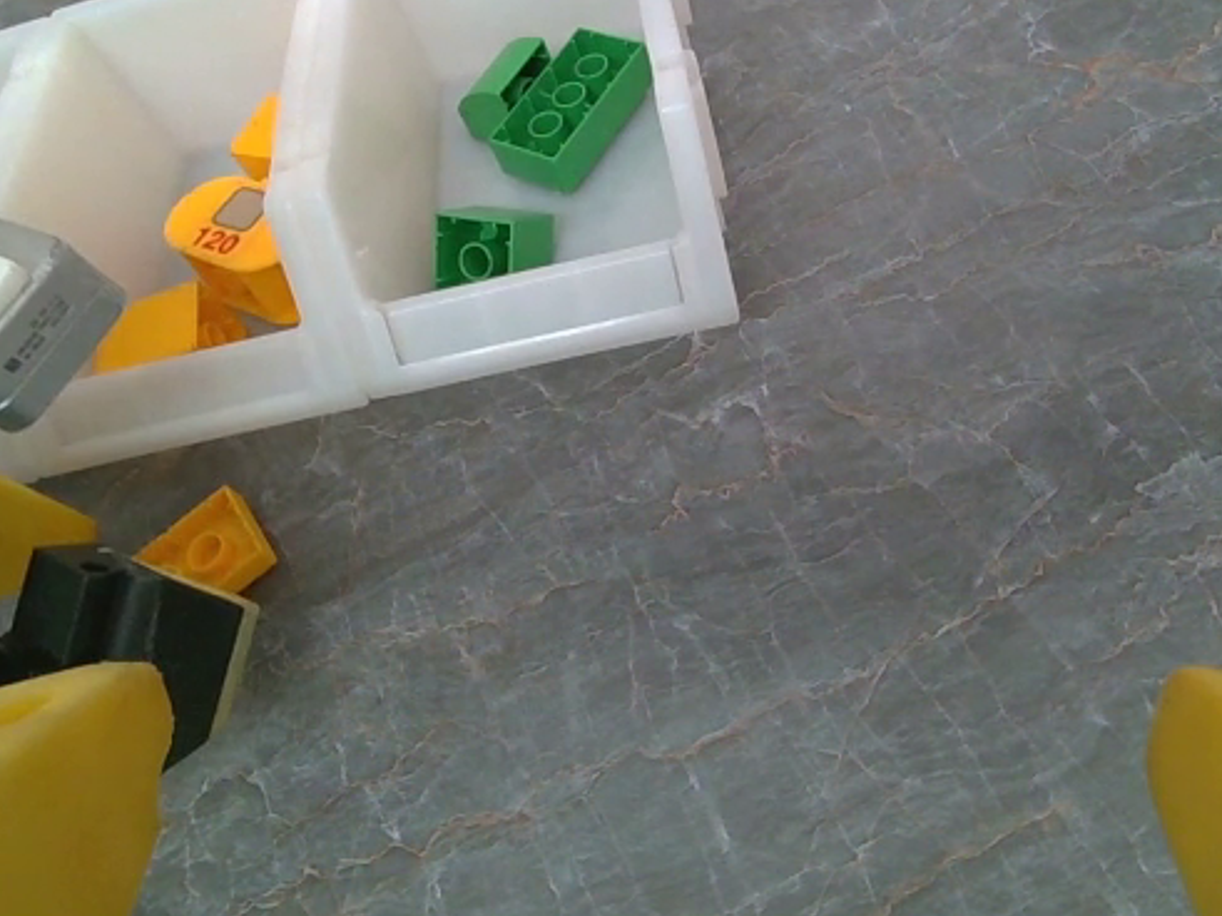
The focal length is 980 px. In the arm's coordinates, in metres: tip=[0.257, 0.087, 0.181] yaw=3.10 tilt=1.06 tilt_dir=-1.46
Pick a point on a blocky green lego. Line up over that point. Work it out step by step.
Blocky green lego: pixel (481, 242)
Where the gripper would land: (852, 878)
Gap right in the picture ≈ -0.103 m
Gap up in the picture ≈ 0.194 m
Picture right, in the arm's axes = (cos(yaw), sin(yaw)) = (cos(3.10), sin(3.10)) = (-0.999, 0.042)
Picture up, in the arm's axes = (-sin(yaw), cos(yaw)) = (-0.042, -0.999)
Move = gap right × picture right + gap up × picture up = -0.103 × (-0.999, 0.042) + 0.194 × (-0.042, -0.999) = (0.095, -0.198) m
Goal = tip + move = (0.257, 0.087) + (0.095, -0.198) = (0.352, -0.111) m
Length of the move = √(0.095² + (-0.198)²) = 0.220 m
Lined up to begin with (within 0.02 m)? 0.220 ≥ 0.02, so no
